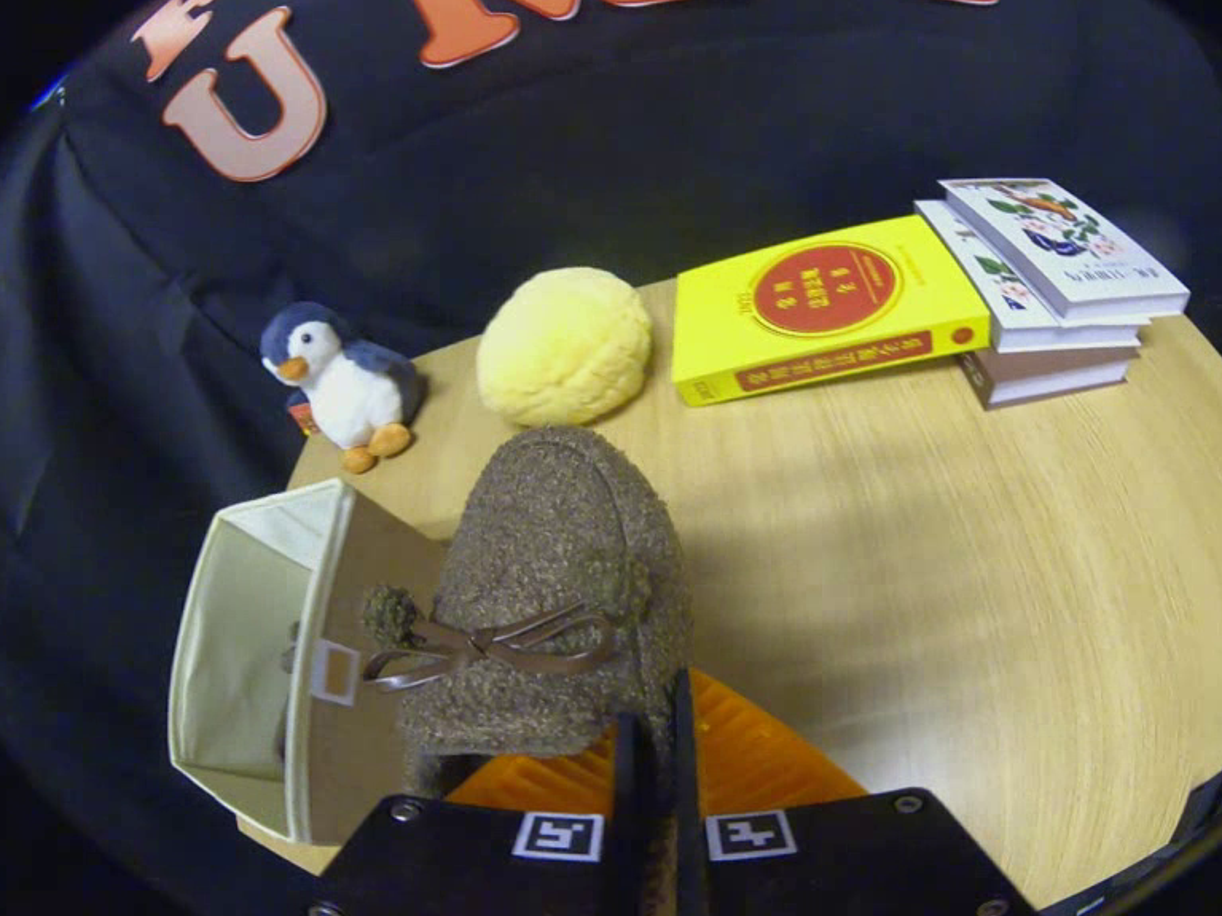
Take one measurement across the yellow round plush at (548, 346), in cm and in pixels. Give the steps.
Real span ≈ 14.9 cm
Opposite edges: (478, 346), (652, 346)
Span in the image = 652 - 478 = 174 px
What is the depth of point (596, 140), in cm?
47.3
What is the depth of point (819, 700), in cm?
28.6
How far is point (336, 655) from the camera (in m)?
0.23
